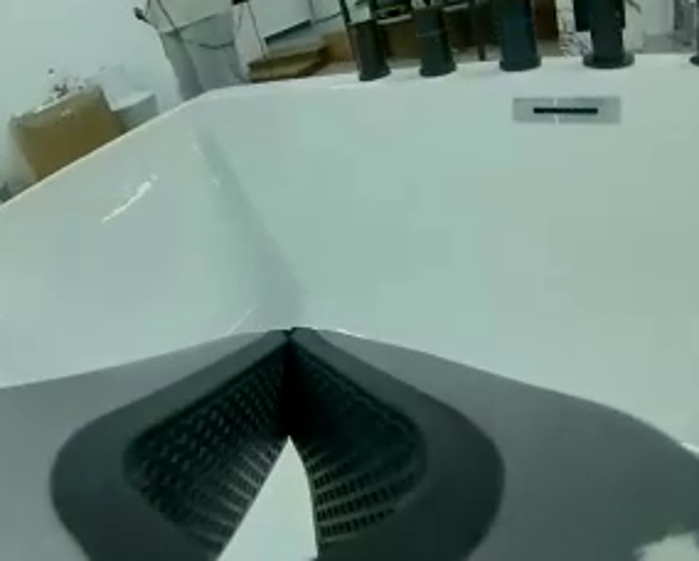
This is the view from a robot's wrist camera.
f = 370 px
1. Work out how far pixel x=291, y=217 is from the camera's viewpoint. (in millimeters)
697 mm
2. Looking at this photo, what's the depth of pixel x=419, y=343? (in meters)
0.656 m
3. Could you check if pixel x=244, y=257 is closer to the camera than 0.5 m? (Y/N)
N
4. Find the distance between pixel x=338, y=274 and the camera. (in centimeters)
70.0 cm
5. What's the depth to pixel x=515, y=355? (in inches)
21.4 in
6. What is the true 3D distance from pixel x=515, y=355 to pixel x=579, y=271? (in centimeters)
16.8 cm
